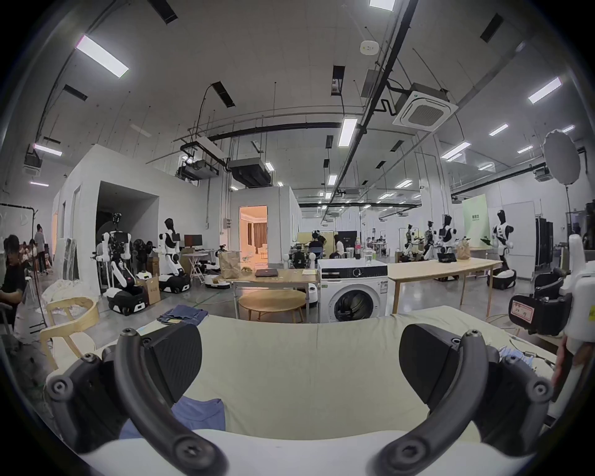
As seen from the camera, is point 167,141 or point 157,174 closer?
point 157,174

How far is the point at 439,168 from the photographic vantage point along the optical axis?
16.178ft

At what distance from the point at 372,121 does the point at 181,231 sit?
23.978 feet

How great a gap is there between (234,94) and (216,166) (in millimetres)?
2665

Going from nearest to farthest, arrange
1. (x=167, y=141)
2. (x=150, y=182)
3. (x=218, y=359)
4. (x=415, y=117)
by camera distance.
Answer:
(x=218, y=359) < (x=415, y=117) < (x=150, y=182) < (x=167, y=141)

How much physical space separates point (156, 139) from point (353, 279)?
7992mm

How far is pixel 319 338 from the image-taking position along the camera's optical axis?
2.633 feet

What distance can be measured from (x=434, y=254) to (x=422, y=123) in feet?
11.943

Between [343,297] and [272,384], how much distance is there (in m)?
1.019

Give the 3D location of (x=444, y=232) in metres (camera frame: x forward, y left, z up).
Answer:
(3.232, -3.448, 0.152)

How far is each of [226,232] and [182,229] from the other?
175.3cm

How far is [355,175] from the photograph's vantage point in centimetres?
863.1

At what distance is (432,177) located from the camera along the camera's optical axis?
16.517 feet

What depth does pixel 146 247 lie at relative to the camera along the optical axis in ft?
10.493

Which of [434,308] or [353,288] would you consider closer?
[434,308]

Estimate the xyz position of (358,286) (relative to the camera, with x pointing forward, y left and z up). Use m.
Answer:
(1.352, -0.490, -0.389)

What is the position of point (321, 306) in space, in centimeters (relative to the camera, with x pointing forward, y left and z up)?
(138.4, -19.8, -55.7)

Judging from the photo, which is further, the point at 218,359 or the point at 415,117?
the point at 415,117

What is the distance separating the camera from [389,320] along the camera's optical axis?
2.946ft

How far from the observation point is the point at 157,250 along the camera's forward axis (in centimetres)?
282.3

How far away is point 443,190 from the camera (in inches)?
194.01

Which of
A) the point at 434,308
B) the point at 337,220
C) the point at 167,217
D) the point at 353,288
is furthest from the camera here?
the point at 337,220

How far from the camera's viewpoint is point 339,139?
12.194ft
